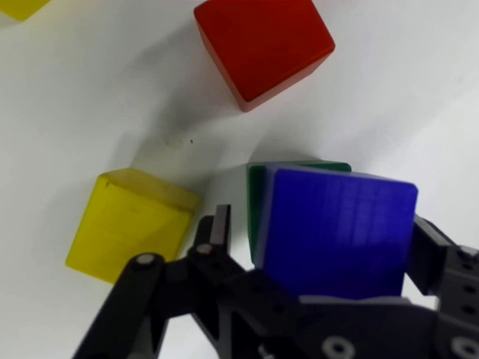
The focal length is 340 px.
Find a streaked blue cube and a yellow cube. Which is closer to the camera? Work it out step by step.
Streaked blue cube: pixel (335, 235), depth ≈ 12.2 cm
Yellow cube: pixel (140, 208), depth ≈ 16.3 cm
Compare the depths: 12.2 < 16.3
Answer: streaked blue cube
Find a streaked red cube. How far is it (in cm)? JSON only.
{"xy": [266, 38], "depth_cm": 15.7}
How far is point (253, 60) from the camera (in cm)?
15.8
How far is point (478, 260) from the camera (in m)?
0.112
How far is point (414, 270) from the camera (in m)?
0.142
